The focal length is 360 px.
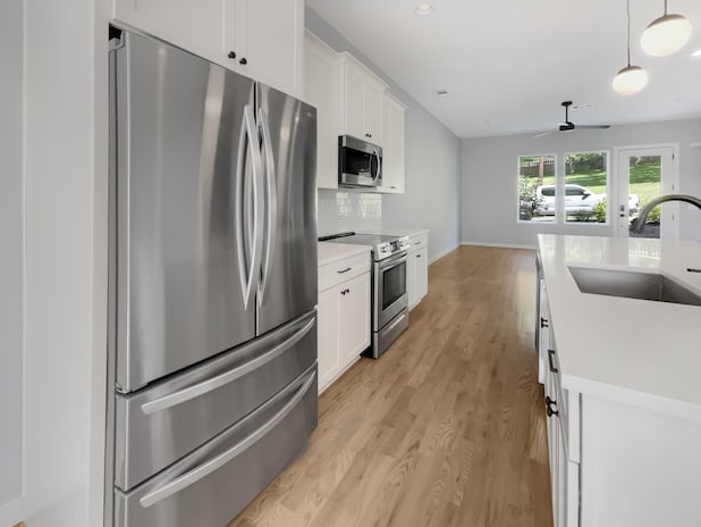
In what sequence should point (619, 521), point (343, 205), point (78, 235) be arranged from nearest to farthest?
point (619, 521) < point (78, 235) < point (343, 205)

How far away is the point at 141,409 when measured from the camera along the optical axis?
1.04m

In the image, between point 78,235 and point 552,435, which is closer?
point 78,235

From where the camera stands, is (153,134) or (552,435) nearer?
(153,134)

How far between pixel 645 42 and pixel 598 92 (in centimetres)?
418

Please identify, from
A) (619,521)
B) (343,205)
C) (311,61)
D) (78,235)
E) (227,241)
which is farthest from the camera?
(343,205)

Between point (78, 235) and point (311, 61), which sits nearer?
point (78, 235)

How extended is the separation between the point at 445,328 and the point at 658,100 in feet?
19.7

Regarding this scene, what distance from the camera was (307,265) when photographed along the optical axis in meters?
1.70

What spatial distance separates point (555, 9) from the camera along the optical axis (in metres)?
3.19

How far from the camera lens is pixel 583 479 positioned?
2.29 feet

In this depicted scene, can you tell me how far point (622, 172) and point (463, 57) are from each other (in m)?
6.13

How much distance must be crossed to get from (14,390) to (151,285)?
85cm

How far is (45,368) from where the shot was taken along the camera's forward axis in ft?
4.02

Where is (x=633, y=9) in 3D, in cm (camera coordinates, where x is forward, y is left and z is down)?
(317, -252, -226)

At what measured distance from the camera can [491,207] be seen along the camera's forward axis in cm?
957

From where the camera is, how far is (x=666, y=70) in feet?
15.4

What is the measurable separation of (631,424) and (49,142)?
1.72 metres

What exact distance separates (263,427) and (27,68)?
1569 millimetres

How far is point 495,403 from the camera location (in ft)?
7.27

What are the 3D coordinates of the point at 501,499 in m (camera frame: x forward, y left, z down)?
(1.49, -0.64, 0.99)

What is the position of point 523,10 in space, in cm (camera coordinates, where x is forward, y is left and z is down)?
(319, -154, -225)

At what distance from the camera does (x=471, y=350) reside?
3029mm
